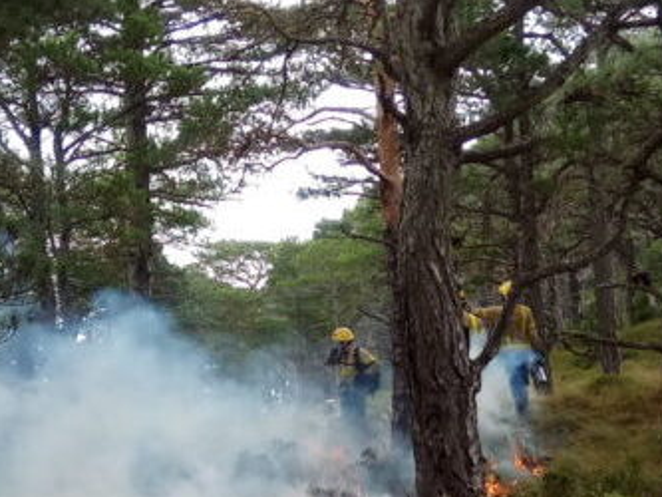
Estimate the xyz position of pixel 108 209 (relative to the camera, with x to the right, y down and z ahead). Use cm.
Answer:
(-355, -62, 1620)

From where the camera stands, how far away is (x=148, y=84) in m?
16.2

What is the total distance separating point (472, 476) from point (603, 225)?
9.76 metres

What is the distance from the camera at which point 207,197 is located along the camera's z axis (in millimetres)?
18706

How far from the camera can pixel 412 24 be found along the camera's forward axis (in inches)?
303

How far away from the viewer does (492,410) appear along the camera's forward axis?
1487 centimetres

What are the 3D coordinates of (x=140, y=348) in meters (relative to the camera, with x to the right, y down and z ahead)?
(-3.55, 1.86, 18.75)

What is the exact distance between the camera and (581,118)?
28.0 ft

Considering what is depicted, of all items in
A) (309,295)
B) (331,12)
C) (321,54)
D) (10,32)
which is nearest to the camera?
(10,32)

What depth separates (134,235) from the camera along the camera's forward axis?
16328 mm

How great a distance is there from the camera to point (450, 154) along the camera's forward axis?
7.57 meters

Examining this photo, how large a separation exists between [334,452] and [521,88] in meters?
5.38

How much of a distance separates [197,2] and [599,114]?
5115 millimetres

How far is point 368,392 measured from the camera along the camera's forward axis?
15186 mm

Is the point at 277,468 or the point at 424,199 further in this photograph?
the point at 277,468

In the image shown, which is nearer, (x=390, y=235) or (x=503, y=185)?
(x=390, y=235)

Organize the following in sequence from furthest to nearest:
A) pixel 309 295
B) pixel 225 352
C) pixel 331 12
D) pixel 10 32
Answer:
pixel 309 295 → pixel 225 352 → pixel 331 12 → pixel 10 32

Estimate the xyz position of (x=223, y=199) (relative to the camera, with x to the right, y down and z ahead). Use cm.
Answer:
(-199, -89, 1895)

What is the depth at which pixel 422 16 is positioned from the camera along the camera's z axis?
7.54 meters

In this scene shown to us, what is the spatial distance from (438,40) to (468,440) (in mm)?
2883

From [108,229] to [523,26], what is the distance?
711cm

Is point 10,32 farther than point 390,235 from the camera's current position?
No

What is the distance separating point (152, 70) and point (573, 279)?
49.6 ft
